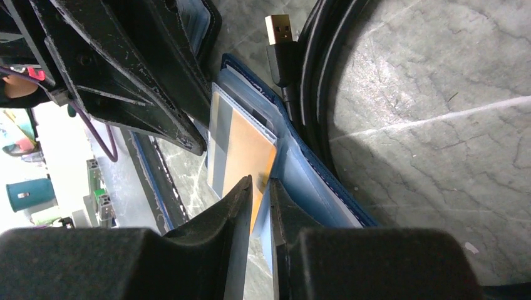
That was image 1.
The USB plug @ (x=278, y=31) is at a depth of 12.1 centimetres.
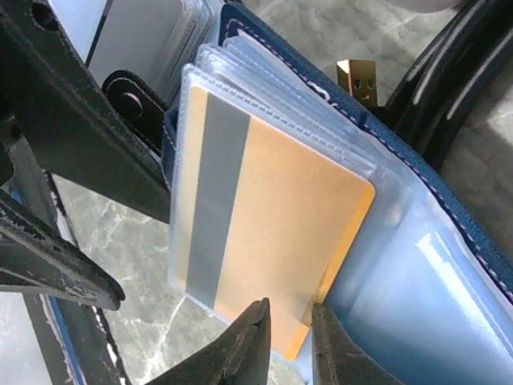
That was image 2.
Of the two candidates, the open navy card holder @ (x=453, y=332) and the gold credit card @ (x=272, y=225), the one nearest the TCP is the gold credit card.
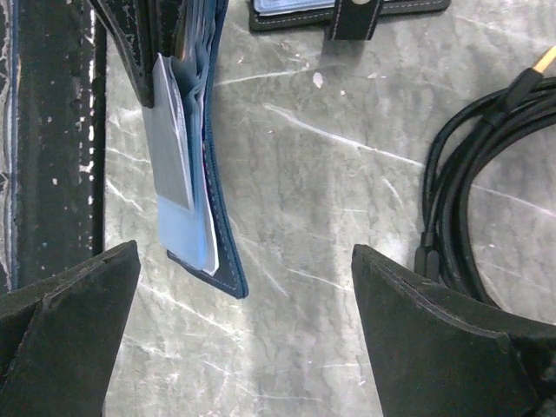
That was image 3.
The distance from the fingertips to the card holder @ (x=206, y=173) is 3.6 centimetres.
